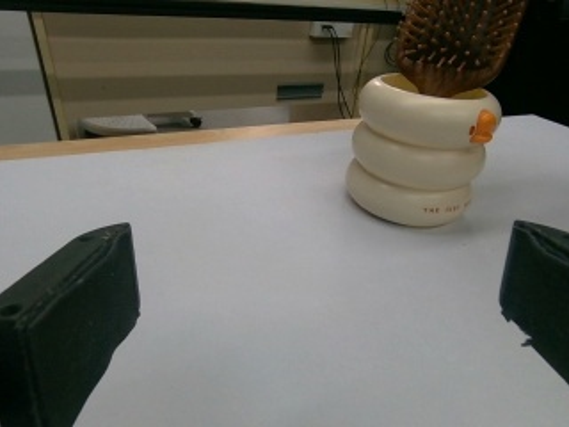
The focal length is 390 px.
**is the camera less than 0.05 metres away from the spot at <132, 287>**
No.

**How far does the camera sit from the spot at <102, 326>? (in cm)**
7.3 centimetres from the camera.

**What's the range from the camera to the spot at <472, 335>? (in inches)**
That's 8.4 inches.

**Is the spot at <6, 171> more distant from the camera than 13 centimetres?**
Yes.

